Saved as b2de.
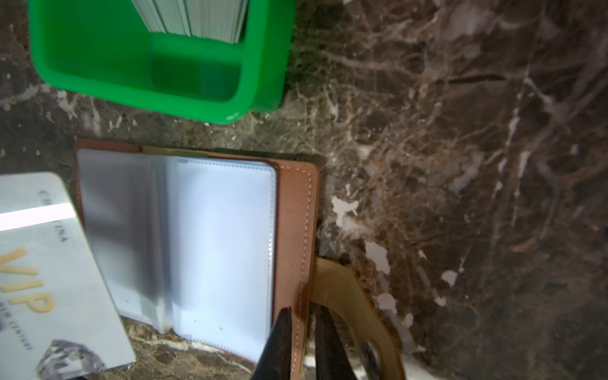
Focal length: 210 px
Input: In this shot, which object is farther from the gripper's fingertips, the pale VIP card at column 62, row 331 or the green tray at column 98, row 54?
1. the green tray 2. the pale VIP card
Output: 1.
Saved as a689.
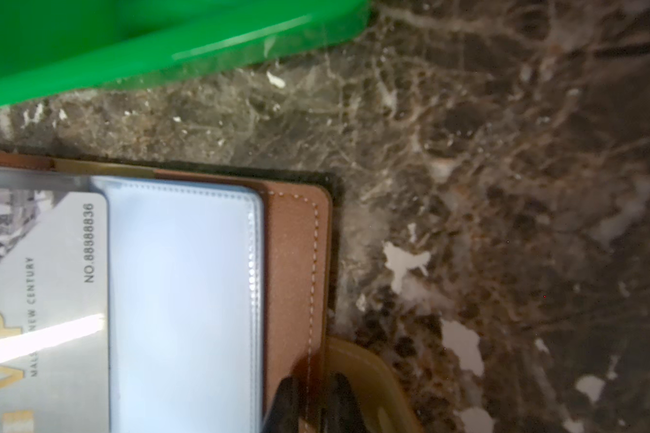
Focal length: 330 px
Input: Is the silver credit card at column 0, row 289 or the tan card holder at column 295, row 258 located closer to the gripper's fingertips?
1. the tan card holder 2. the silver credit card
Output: 1.
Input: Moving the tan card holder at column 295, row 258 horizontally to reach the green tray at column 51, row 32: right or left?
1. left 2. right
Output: 1.
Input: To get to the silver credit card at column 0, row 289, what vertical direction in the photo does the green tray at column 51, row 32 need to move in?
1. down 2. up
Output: 1.
